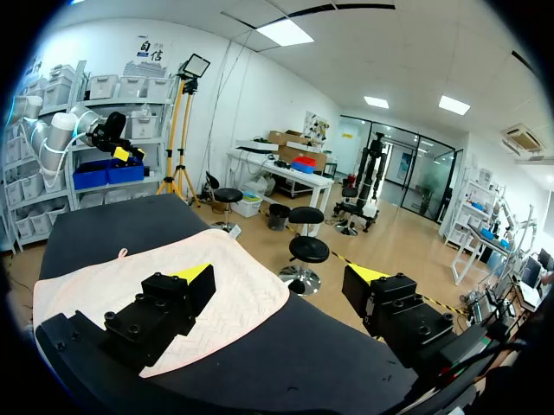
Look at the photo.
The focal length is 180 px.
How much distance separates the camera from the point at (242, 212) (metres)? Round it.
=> 2.20 m
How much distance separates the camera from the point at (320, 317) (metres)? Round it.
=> 0.35 m
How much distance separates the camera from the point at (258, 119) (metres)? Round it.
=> 2.58 m
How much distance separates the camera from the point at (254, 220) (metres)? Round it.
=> 2.23 m
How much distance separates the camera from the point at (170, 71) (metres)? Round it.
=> 1.31 m
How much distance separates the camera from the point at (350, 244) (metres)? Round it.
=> 2.10 m
